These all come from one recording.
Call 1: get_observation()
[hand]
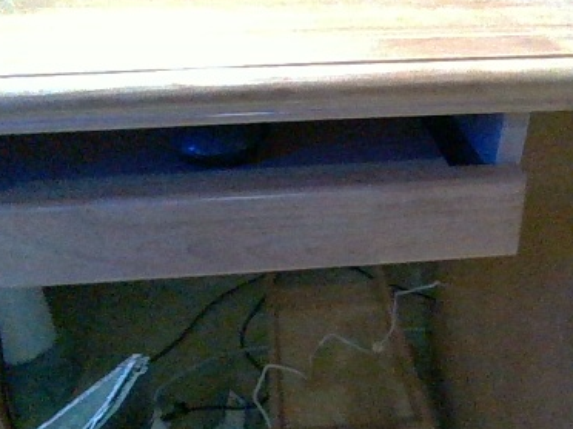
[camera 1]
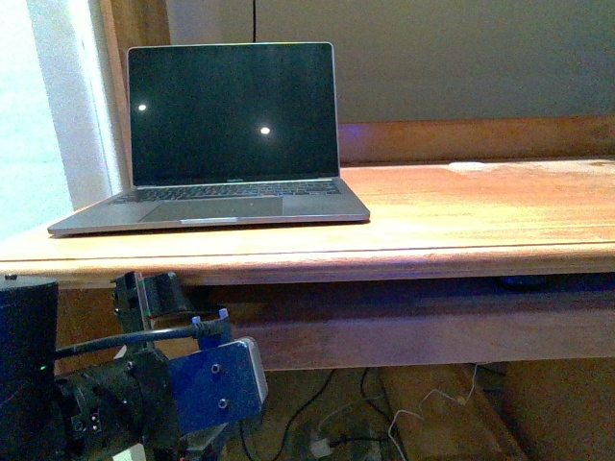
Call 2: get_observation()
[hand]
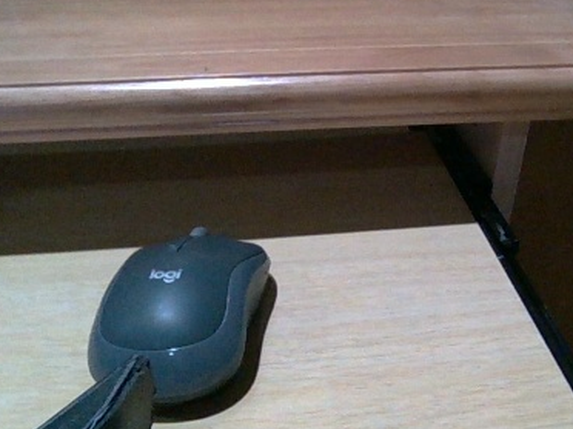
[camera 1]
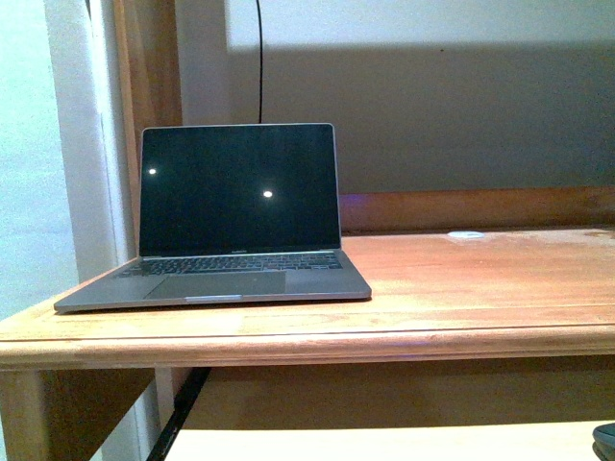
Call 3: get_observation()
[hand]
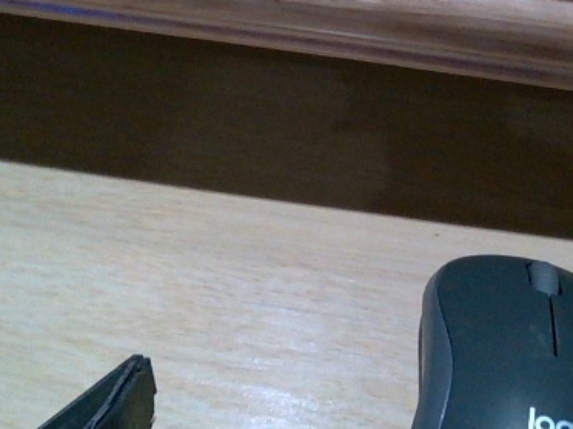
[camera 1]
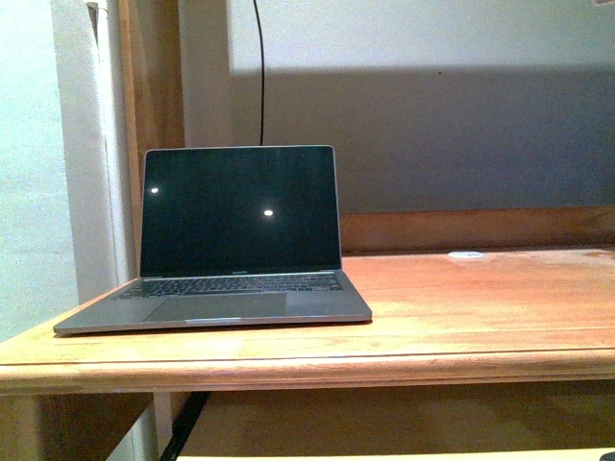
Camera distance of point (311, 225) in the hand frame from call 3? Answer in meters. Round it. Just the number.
0.20

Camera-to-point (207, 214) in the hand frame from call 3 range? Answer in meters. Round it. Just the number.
0.21

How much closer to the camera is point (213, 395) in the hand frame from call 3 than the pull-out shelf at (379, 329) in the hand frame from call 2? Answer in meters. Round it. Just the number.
0.08

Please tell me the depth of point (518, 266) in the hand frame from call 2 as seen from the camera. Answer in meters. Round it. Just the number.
0.28

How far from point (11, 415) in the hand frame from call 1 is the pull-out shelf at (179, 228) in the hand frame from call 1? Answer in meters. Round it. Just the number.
1.09

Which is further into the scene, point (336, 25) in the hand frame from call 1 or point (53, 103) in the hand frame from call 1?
point (336, 25) in the hand frame from call 1

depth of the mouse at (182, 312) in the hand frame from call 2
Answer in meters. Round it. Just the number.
0.21

